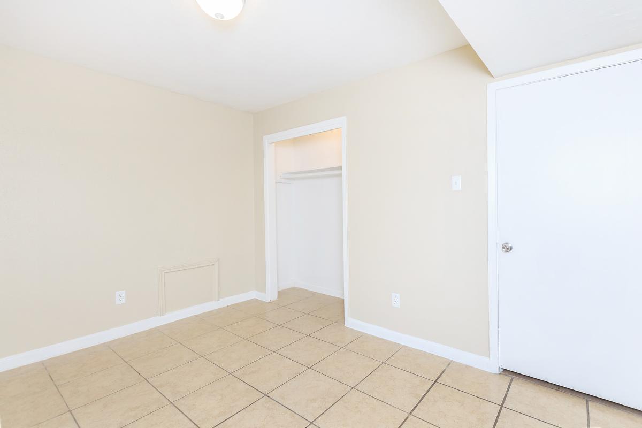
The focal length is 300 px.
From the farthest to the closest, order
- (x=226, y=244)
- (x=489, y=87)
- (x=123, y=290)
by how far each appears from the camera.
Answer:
(x=226, y=244) → (x=123, y=290) → (x=489, y=87)

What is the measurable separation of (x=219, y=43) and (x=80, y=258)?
2177mm

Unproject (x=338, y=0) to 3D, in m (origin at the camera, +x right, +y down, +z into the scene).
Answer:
(0.11, -1.28, 1.81)

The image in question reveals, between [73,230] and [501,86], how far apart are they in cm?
360

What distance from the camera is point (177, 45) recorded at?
2.27 metres

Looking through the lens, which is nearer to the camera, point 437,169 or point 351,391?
point 351,391

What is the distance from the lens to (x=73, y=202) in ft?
8.57

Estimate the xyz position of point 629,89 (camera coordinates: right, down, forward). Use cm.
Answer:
(178, -72, 175)

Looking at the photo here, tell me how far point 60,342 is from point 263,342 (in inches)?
66.2

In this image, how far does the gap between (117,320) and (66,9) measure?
8.22 feet

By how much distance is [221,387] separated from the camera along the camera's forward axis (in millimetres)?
2055

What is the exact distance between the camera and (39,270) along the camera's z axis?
244 centimetres

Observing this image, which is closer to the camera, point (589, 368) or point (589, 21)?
point (589, 21)

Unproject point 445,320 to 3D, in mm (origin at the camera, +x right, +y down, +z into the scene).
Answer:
(998, 852, 2422)

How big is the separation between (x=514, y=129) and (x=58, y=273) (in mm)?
3729

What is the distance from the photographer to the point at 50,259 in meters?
2.49

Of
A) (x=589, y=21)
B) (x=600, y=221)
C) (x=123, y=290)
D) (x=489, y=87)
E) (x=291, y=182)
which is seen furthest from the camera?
(x=291, y=182)

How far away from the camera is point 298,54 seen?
2438 millimetres

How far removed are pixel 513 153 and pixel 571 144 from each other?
313 millimetres

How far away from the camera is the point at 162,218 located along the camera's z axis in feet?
10.4

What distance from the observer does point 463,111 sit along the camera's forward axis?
2.30 m

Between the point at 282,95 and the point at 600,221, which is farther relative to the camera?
the point at 282,95

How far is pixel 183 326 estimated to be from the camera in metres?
3.12
